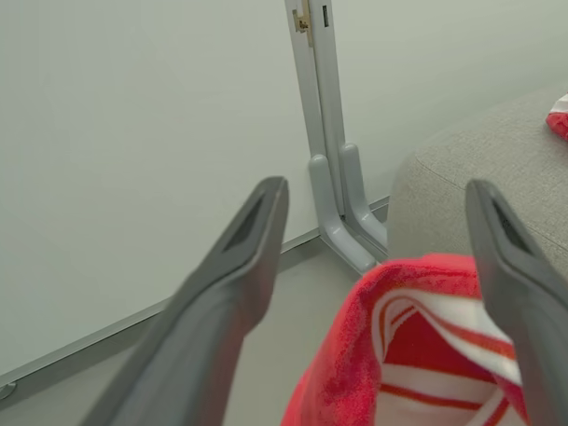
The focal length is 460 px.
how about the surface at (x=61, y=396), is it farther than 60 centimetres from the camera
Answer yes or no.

Yes.

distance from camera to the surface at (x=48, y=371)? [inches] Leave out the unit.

34.0

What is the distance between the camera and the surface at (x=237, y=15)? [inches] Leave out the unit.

26.7

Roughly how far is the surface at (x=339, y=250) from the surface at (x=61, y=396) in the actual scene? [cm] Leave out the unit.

51.2

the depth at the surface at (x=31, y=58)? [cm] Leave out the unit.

60.0

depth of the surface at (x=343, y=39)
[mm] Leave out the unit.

767

